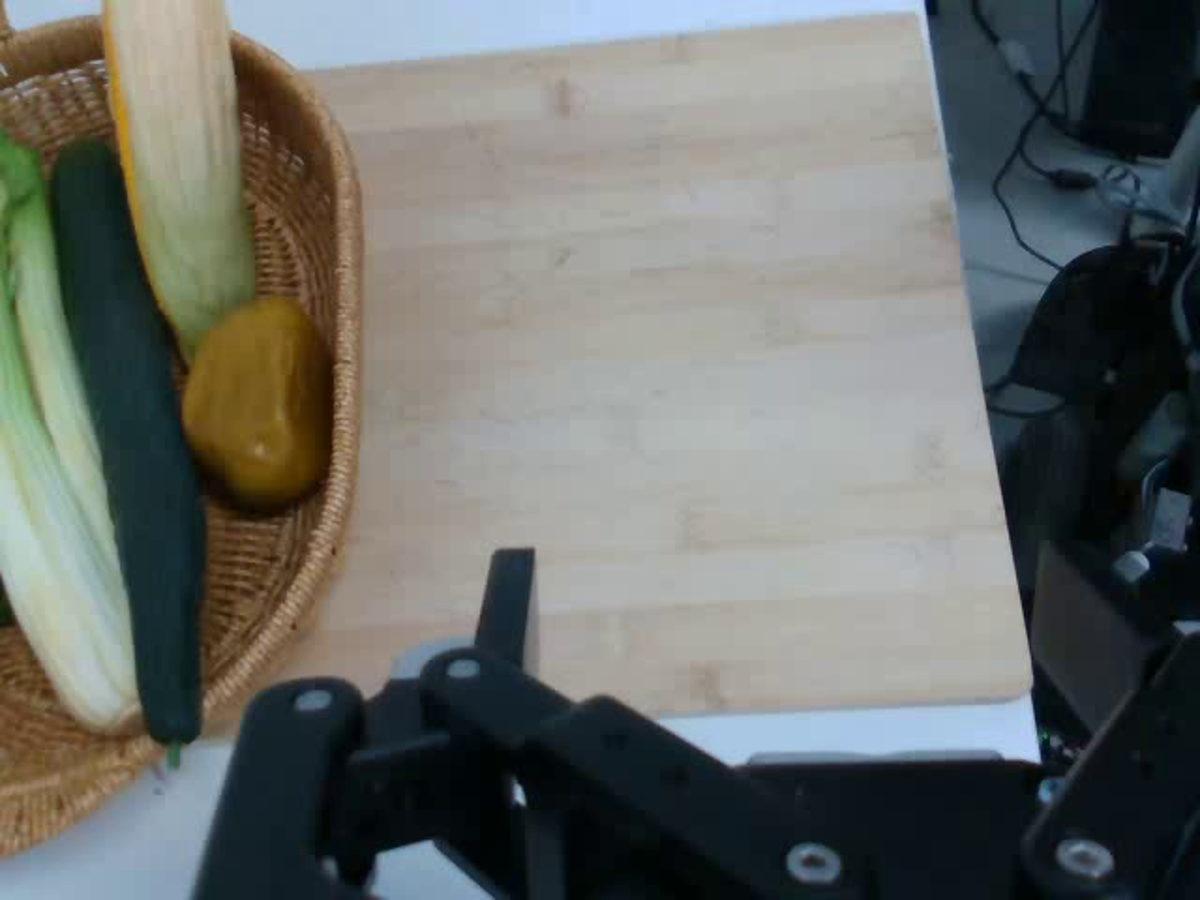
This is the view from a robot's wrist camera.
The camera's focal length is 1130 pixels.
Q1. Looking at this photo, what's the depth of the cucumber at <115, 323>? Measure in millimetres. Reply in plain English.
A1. I'd estimate 510 millimeters.

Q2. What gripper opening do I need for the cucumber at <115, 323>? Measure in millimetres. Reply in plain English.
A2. Approximately 34 millimeters.

